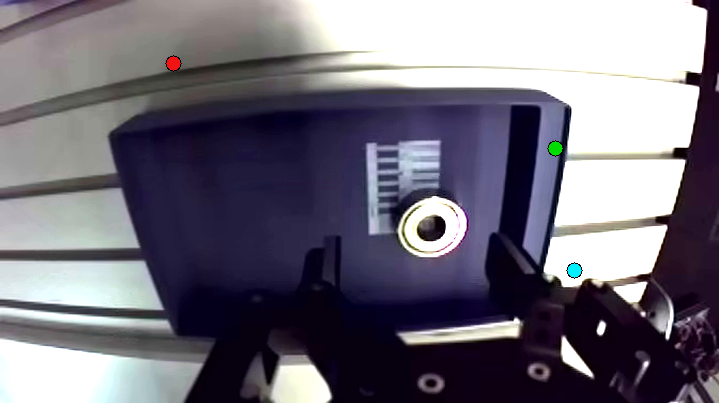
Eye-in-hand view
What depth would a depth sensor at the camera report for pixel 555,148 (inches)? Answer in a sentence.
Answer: In this image, the depth of pixel 555,148 is roughly 6.7 inches.
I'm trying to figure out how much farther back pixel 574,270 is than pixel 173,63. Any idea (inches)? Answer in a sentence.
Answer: In this image, pixel 574,270 is behind pixel 173,63 by roughly 2.4 inches.
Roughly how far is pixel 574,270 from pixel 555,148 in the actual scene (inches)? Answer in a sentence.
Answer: A string stretched from pixel 574,270 to pixel 555,148 would measure 4.4 inches.
